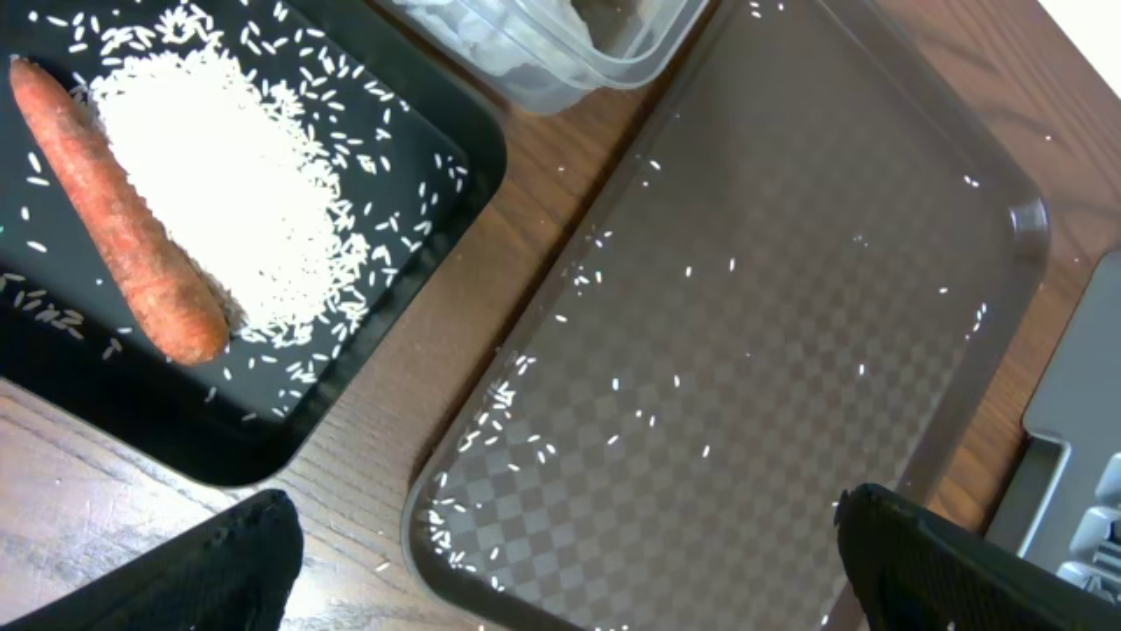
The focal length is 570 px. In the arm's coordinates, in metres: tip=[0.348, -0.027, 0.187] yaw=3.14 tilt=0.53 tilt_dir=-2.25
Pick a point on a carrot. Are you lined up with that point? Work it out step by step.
Carrot: at (172, 304)
Spot straight below the gripper: (425, 365)
Offset right in the image ≈ -0.099 m
Offset up in the image ≈ 0.031 m
Image right, in the arm's axes = (cos(yaw), sin(yaw)) = (cos(3.14), sin(3.14)) = (-1.000, 0.002)
Image up, in the arm's axes = (-sin(yaw), cos(yaw)) = (-0.002, -1.000)
Move = offset right × image right + offset up × image up = -0.099 × (-1.000, 0.002) + 0.031 × (-0.002, -1.000) = (0.099, -0.031) m
New position = tip + move = (0.348, -0.027) + (0.099, -0.031) = (0.447, -0.058) m
Length of the move = √(0.099² + (-0.031)²) = 0.104 m
Lined up (within 0.02 m)? 0.104 ≥ 0.02, so no
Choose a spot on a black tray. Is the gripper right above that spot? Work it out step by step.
Black tray: at (815, 172)
Spot straight below the gripper: (425, 365)
Offset right in the image ≈ 0.230 m
Offset up in the image ≈ 0.109 m
Image right, in the arm's axes = (cos(yaw), sin(yaw)) = (cos(3.14), sin(3.14)) = (-1.000, 0.002)
Image up, in the arm's axes = (-sin(yaw), cos(yaw)) = (-0.002, -1.000)
Move = offset right × image right + offset up × image up = 0.230 × (-1.000, 0.002) + 0.109 × (-0.002, -1.000) = (-0.230, -0.109) m
New position = tip + move = (0.348, -0.027) + (-0.230, -0.109) = (0.118, -0.136) m
Length of the move = √((-0.230)² + (-0.109)²) = 0.255 m
Lined up (within 0.02 m)? 0.255 ≥ 0.02, so no
